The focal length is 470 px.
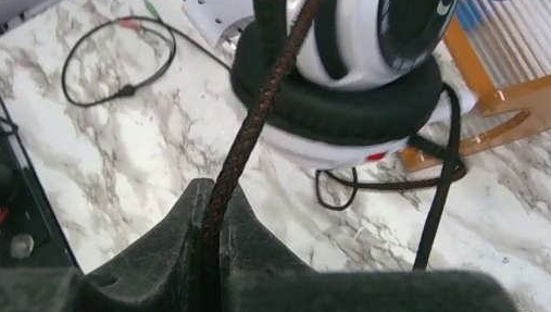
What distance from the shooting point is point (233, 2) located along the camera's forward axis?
0.868 ft

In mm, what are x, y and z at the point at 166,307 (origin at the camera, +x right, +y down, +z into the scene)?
(-14, 20, 62)

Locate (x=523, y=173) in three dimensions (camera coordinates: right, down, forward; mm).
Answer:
(289, 20, 580)

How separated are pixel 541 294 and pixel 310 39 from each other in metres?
0.490

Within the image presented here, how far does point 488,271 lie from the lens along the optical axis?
54.6 centimetres

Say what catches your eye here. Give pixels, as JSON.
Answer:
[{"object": "braided cord", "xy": [283, 72]}]

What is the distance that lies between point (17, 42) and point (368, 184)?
1.806ft

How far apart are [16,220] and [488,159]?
59.0 cm

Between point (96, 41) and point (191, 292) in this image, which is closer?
point (191, 292)

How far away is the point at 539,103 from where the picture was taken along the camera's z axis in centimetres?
46.5

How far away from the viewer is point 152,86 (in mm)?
640

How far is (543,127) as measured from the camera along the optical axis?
57.3 centimetres

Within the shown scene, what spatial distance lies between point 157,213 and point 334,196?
0.717 ft

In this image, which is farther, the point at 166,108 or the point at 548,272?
the point at 166,108

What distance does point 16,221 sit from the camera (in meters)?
0.580

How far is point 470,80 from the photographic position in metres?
0.447

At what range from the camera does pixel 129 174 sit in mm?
600
